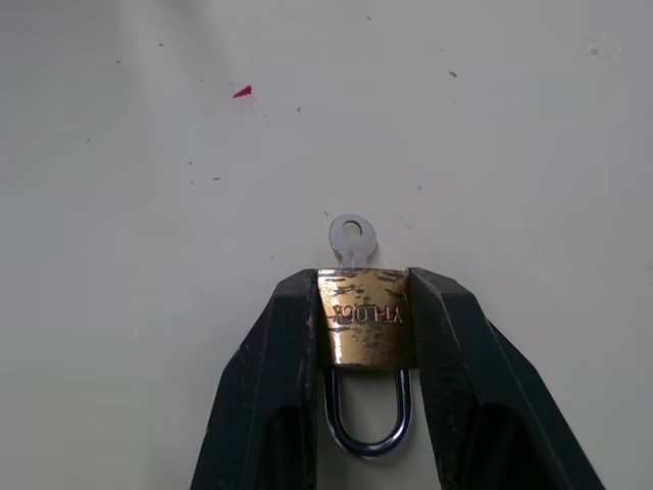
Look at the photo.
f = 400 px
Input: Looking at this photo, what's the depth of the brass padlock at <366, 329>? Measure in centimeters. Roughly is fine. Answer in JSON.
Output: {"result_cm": 9}
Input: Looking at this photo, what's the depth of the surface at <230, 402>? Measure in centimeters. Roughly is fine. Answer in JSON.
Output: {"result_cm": 6}
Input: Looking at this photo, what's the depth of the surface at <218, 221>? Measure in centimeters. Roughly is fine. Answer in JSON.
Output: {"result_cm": 12}
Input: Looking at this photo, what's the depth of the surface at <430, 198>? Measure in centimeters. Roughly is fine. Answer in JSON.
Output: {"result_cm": 13}
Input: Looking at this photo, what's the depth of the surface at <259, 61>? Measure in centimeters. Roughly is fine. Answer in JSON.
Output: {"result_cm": 14}
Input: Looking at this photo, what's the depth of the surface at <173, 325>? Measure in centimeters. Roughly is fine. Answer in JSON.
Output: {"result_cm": 10}
